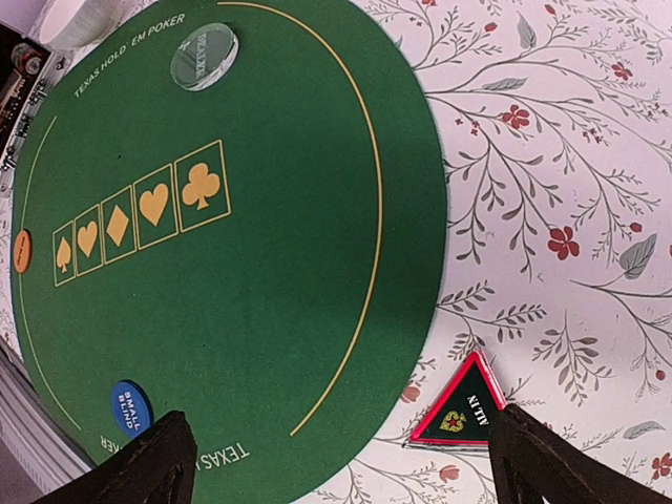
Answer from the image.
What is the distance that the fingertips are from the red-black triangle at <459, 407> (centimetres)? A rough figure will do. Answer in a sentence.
The distance from the fingertips to the red-black triangle at <459, 407> is 10 centimetres.
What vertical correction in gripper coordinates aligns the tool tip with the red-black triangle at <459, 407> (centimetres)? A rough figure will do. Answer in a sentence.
In the end effector's frame, the vertical correction needed to align with the red-black triangle at <459, 407> is 6 centimetres down.
